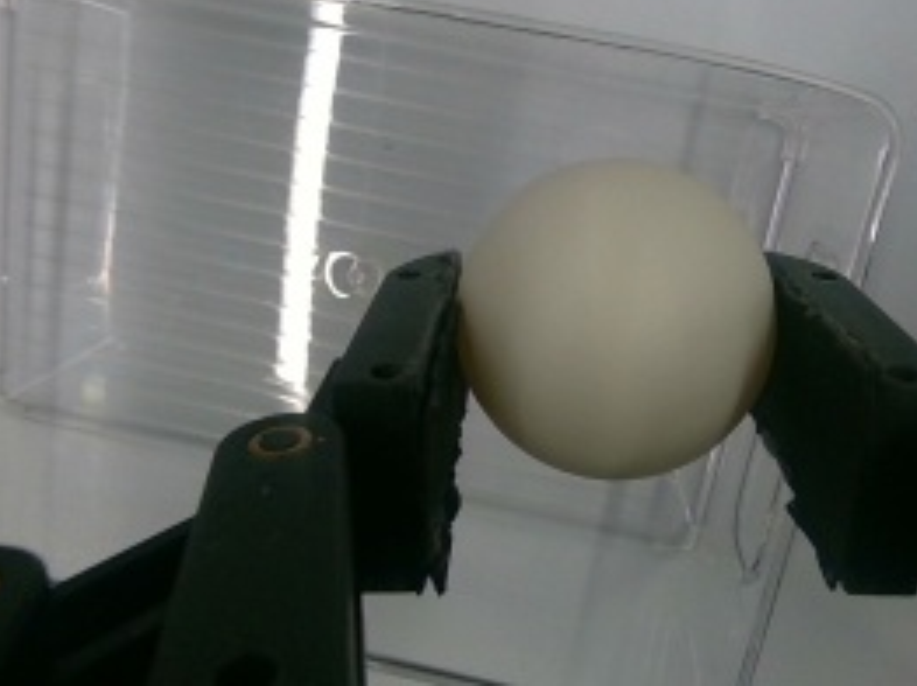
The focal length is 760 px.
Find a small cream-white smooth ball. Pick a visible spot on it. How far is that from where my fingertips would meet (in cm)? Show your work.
Where the fingertips would meet: at (607, 316), depth ≈ 11.4 cm
Small cream-white smooth ball: at (617, 292), depth ≈ 7.5 cm
Forward = object depth - fingertip depth = 7.5 - 11.4 = -3.9 cm
Right of the fingertips ≈ -0.2 cm
Down from the fingertips ≈ -0.5 cm
Total distance = √(forward² + right² + down²) = √((-3.9)² + (-0.2)² + (-0.5)²) = 3.9 cm
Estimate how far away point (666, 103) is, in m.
0.23
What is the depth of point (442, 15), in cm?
23.3
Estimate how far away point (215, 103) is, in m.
0.24
